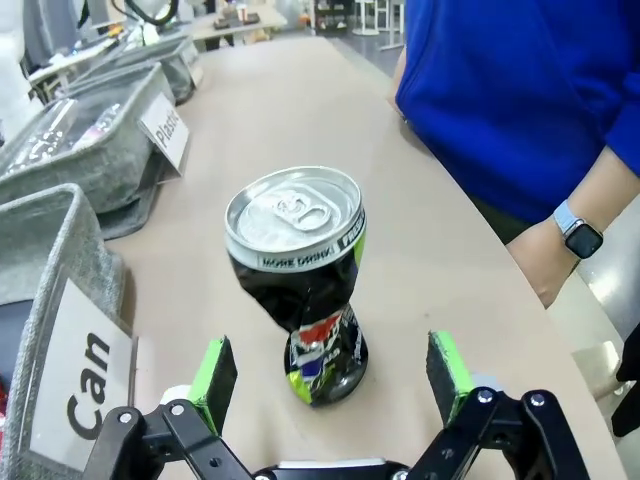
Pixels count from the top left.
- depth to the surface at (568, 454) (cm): 6.4
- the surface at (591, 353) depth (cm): 104.3
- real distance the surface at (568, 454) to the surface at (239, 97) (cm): 61.9
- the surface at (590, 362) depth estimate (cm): 101.6
